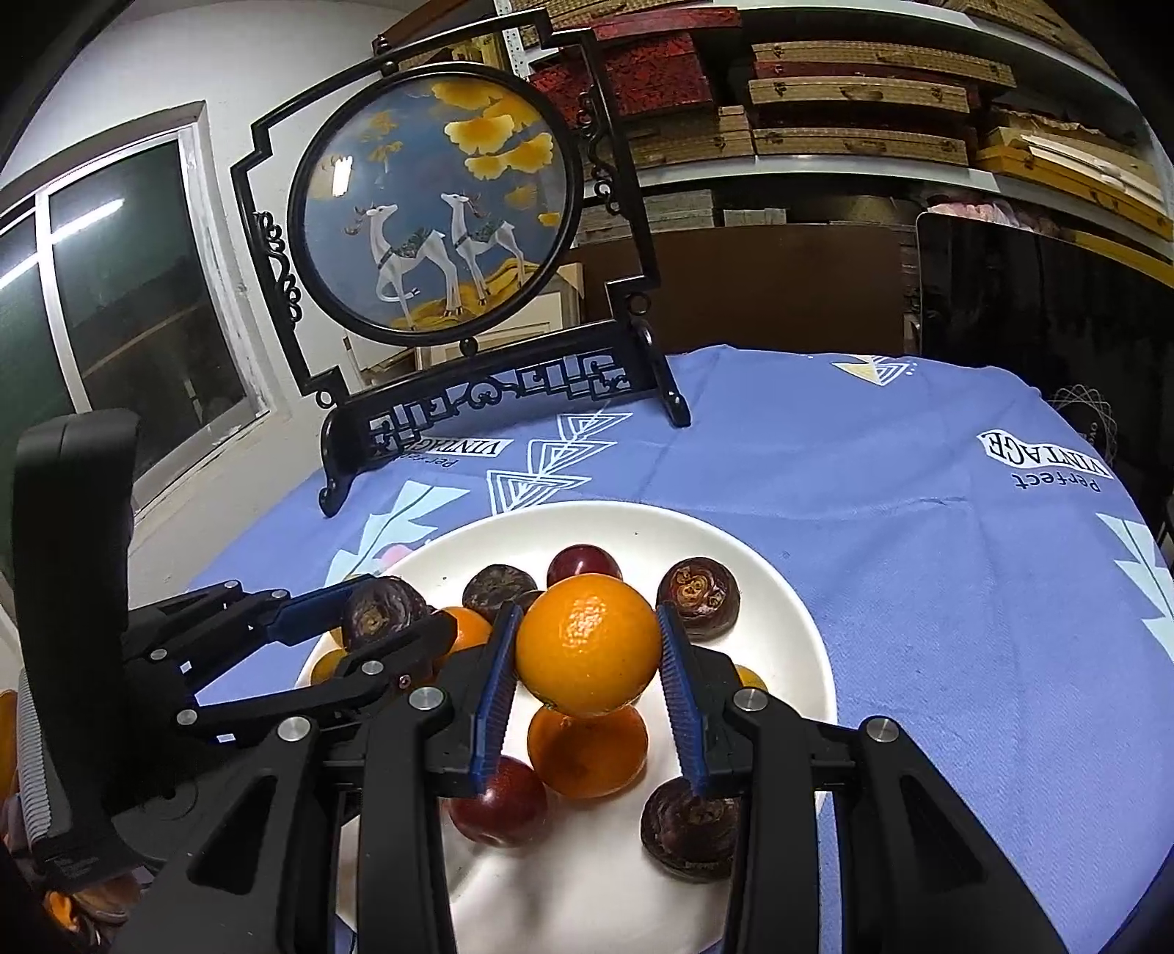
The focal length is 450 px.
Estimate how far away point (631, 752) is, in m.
0.14
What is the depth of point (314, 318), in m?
1.15
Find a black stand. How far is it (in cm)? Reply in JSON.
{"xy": [605, 359], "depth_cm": 45.8}
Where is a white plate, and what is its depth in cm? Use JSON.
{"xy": [585, 889], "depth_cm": 12.2}
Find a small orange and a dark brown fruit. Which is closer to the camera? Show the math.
Small orange: pixel (588, 637), depth ≈ 10.0 cm
Dark brown fruit: pixel (703, 591), depth ≈ 20.4 cm
Depths: 10.0 < 20.4
Answer: small orange
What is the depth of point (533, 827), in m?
0.13
